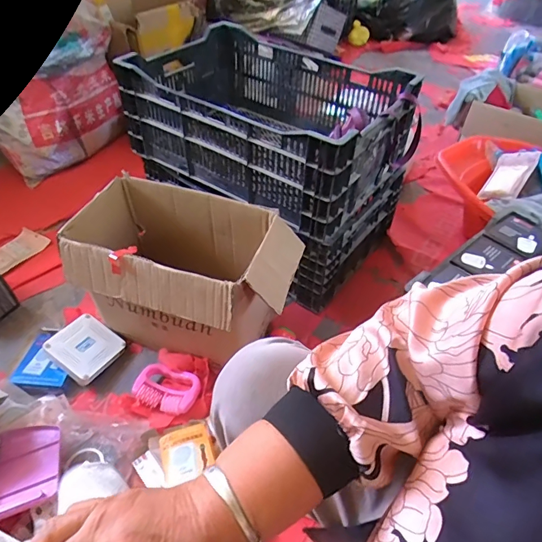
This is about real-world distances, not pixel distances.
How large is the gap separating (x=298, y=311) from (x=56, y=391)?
570 millimetres

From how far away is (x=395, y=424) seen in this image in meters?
0.296

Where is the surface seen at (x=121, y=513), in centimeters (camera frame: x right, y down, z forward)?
(-8.7, 14.1, 24.8)

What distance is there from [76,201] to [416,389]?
1338 millimetres

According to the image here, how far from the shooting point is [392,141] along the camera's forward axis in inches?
38.94

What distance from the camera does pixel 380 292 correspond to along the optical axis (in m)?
1.135

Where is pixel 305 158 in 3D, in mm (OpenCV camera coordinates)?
(66, -214, 814)

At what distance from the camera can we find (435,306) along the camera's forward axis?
31.9 cm

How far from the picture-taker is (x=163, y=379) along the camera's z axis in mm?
923

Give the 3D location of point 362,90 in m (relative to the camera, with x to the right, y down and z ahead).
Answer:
(0.241, -0.474, 1.118)

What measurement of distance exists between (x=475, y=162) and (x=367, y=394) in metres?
1.222

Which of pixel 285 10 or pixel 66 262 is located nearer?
pixel 66 262

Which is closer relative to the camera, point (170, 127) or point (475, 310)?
point (475, 310)

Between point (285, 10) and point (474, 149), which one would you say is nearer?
point (474, 149)

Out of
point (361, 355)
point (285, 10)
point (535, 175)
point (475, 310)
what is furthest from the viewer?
point (285, 10)

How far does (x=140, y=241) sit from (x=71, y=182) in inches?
26.65

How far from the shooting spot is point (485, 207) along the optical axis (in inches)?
43.50

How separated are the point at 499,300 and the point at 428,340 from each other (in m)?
0.054

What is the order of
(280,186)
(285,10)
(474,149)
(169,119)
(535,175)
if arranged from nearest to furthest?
1. (280,186)
2. (169,119)
3. (535,175)
4. (474,149)
5. (285,10)

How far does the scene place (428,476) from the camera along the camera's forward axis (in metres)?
0.277

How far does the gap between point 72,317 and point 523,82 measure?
68.80 inches

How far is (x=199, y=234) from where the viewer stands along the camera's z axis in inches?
37.59

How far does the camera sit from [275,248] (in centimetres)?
79.0
